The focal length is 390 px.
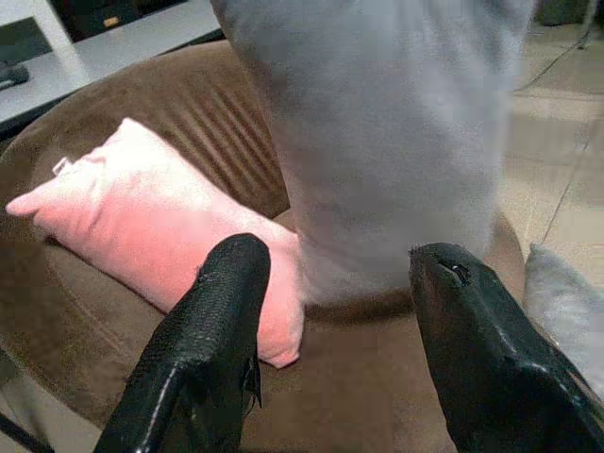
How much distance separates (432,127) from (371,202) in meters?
0.087

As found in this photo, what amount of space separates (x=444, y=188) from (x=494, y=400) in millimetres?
316

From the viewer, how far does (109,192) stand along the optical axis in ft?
1.517

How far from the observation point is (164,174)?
0.533m

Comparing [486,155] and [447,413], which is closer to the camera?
[447,413]

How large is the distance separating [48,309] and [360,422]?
39.5 cm

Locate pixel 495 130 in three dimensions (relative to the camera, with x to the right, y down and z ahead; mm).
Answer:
(169, -86, 341)

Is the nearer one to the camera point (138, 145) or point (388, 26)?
point (388, 26)

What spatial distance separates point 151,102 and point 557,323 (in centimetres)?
76.1

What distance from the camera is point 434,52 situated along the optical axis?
29.3 cm

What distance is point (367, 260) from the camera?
421 millimetres

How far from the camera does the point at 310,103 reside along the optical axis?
0.310m

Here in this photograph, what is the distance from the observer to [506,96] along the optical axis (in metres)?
0.331

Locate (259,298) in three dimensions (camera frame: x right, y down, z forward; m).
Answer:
(-0.010, 0.016, 0.086)

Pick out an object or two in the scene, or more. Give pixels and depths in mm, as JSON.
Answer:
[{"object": "pink pillow", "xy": [142, 226], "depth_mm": 473}, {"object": "grey pillow", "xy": [377, 142], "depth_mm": 324}]

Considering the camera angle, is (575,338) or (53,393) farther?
(575,338)

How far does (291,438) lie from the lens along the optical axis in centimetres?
49.2

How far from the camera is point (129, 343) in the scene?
0.462 m
